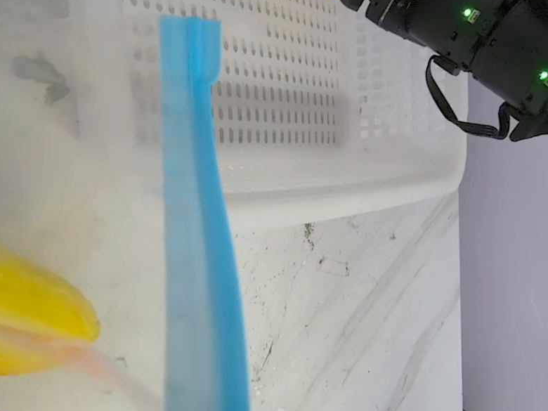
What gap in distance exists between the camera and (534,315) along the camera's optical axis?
701 millimetres

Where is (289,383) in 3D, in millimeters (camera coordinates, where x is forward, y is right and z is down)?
(417, 12, 148)

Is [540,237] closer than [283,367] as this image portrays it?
No

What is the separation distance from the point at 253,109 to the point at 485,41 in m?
0.168

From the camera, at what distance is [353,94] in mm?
472

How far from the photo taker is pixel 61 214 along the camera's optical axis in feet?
0.877

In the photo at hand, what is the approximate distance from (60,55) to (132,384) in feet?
0.635

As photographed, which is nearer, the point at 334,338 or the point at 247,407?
the point at 247,407

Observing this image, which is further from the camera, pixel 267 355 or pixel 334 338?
pixel 334 338

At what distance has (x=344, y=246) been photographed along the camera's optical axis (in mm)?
479

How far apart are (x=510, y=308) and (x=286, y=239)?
1.553 ft

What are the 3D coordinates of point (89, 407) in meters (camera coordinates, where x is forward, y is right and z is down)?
(0.279, -0.113, 0.115)

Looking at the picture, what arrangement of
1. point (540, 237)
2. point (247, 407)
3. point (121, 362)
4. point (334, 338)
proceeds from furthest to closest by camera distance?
point (540, 237) → point (334, 338) → point (121, 362) → point (247, 407)

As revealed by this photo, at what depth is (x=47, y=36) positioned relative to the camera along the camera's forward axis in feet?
0.862

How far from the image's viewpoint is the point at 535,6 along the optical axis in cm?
28.7

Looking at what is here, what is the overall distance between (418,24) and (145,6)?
0.585ft

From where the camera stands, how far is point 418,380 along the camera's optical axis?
60.3cm

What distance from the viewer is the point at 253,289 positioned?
0.383 metres

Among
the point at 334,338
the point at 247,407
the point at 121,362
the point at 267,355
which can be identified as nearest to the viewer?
the point at 247,407

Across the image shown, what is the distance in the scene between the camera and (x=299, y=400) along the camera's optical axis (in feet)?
1.401

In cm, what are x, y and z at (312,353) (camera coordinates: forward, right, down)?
(44.0, 3.4, 13.0)

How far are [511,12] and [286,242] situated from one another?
8.87 inches

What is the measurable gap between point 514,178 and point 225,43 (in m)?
0.516
